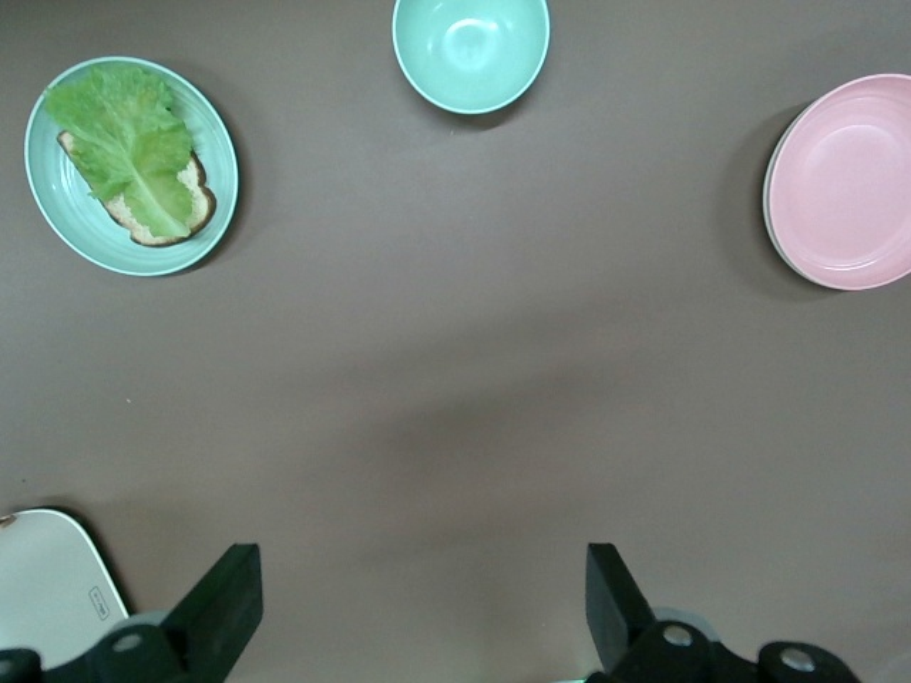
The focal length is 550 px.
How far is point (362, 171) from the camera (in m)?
0.544
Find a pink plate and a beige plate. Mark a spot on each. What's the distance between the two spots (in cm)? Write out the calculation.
Pink plate: at (847, 185), depth ≈ 54.2 cm
Beige plate: at (41, 585), depth ≈ 61.8 cm
Offset across the image ≈ 95.8 cm
Depth offset = 61.8 - 54.2 = 7.6 cm
Total distance = √(offset across the image² + depth offset²) = √(95.8² + 7.6²) = 96.1 cm
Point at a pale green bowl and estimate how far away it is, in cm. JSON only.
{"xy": [471, 50], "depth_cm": 51.2}
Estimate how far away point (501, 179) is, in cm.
54.6
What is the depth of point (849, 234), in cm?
55.2
